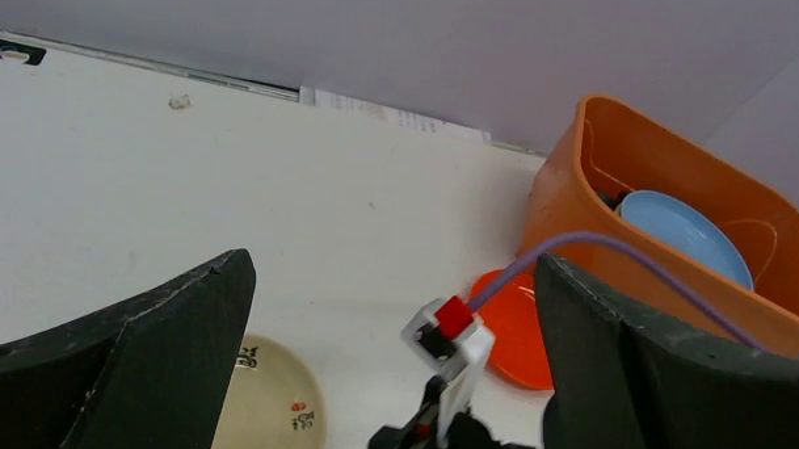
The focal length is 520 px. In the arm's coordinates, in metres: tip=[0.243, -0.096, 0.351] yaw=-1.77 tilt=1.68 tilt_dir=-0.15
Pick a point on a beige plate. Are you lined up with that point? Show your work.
Beige plate: pixel (272, 423)
Where the gripper would land if lowered vertically: below the picture
Error right in the picture ≈ 0.024 m
Error up in the picture ≈ 0.085 m
Picture right, in the arm's axes = (cos(yaw), sin(yaw)) = (cos(-1.77), sin(-1.77)) = (-0.198, -0.980)
Picture up, in the arm's axes = (-sin(yaw), cos(yaw)) = (0.980, -0.198)
Move = error right × picture right + error up × picture up = 0.024 × (-0.198, -0.980) + 0.085 × (0.980, -0.198) = (0.079, -0.040) m
Goal = tip + move = (0.243, -0.096) + (0.079, -0.040) = (0.322, -0.136) m
Length of the move = √(0.079² + (-0.040)²) = 0.089 m
Lined up (within 0.02 m)? 0.089 ≥ 0.02, so no
